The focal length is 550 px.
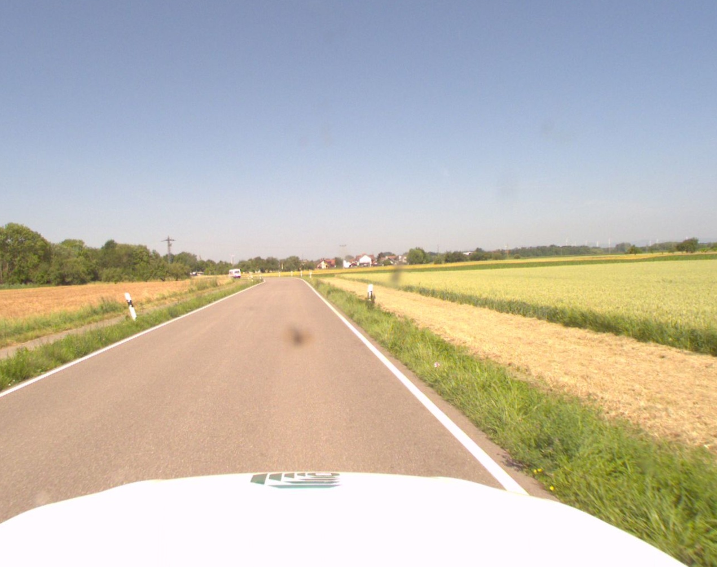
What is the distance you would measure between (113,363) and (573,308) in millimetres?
13088

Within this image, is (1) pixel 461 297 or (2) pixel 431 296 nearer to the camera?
(1) pixel 461 297

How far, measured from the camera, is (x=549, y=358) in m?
10.9

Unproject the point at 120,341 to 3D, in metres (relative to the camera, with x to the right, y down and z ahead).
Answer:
(-5.68, 1.37, 12.36)

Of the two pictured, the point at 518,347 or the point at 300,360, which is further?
the point at 518,347

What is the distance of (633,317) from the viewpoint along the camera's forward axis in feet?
46.6

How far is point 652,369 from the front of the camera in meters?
9.98

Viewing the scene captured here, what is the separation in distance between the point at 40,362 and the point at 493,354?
27.3 feet

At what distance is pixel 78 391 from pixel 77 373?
1.74 m

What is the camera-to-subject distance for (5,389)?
24.3ft

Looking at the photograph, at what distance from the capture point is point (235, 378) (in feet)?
24.8

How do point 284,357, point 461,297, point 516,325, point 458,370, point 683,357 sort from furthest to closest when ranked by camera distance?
point 461,297, point 516,325, point 683,357, point 284,357, point 458,370

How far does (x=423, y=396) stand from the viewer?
660cm

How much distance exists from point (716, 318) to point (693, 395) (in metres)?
5.91

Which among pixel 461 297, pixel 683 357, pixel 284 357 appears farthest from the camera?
pixel 461 297

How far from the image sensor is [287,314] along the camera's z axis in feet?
59.1

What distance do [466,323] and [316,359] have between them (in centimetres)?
932

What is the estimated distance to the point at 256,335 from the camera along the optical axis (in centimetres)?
1230

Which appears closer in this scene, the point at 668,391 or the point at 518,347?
the point at 668,391

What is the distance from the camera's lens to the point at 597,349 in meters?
12.7

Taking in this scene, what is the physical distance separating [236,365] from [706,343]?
366 inches

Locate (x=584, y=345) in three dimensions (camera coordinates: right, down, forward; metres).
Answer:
(5.09, 1.38, 13.50)

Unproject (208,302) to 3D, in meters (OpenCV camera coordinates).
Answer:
(-7.80, 0.95, 27.26)
